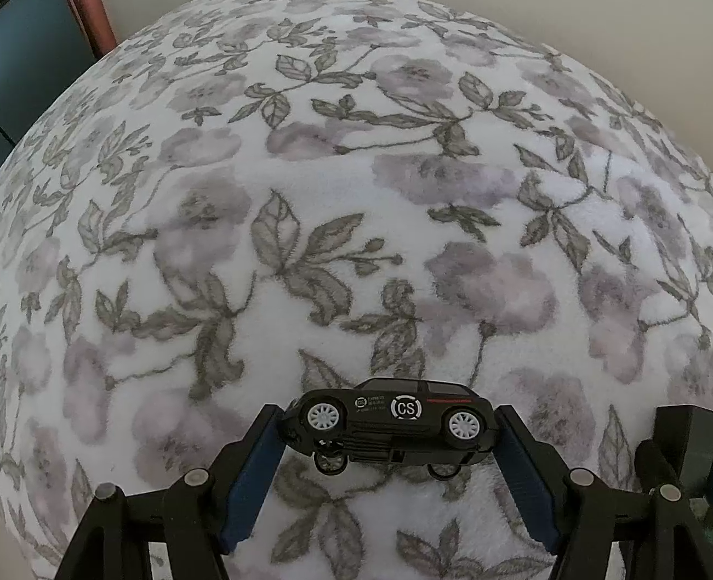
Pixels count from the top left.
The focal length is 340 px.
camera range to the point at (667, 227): 17 cm
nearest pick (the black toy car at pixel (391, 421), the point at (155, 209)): The black toy car at pixel (391, 421)
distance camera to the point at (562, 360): 14 cm
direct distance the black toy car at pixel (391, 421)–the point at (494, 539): 9 cm
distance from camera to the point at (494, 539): 11 cm
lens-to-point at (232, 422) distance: 14 cm
